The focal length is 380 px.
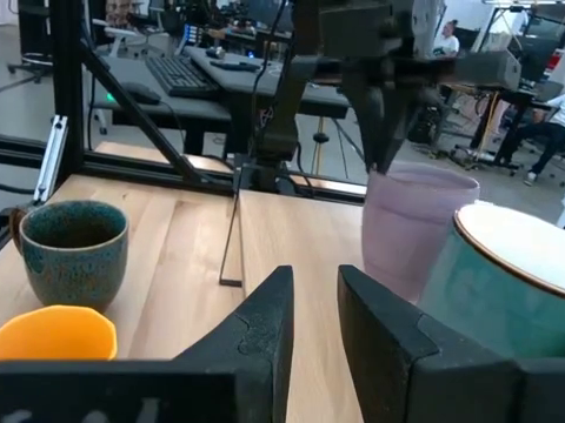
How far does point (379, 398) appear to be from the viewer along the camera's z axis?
78 mm

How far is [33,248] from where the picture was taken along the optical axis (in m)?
0.353

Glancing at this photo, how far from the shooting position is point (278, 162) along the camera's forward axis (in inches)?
30.58

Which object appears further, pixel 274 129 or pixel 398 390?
pixel 274 129

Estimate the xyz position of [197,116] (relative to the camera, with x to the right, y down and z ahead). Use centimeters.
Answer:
(-22.8, -25.3, 102.3)

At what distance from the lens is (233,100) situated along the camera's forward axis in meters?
1.038

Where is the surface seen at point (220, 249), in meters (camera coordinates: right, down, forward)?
(-0.098, 0.061, 0.610)

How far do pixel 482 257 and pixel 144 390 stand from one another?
191 millimetres

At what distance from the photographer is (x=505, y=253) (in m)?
0.189

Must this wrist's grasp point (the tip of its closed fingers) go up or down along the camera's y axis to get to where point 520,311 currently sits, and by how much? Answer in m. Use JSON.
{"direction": "down", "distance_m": 0.028}

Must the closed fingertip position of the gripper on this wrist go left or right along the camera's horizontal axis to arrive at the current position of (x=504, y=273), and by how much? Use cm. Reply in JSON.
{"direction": "right", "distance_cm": 9.5}

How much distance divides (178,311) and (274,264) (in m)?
0.189

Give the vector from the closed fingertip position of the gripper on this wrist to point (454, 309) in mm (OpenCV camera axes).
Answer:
(84, 35, 99)

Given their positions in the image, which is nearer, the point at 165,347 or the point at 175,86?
the point at 165,347

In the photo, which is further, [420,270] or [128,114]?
[128,114]

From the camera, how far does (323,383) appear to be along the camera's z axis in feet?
0.806

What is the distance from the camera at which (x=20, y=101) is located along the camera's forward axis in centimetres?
334.6

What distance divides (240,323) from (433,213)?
23.9 cm

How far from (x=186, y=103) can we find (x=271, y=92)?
237mm

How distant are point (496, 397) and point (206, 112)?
106.7 centimetres

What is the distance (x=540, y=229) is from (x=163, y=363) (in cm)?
25.5

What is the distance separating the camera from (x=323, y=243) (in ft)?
1.301

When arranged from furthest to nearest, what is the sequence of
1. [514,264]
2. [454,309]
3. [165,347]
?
[165,347] → [454,309] → [514,264]

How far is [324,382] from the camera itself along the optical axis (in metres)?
0.247

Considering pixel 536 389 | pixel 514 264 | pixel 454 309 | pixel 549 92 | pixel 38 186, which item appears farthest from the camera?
pixel 549 92

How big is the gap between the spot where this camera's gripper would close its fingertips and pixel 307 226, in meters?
0.315

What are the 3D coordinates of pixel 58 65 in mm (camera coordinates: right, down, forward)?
(-365, -238, 619)
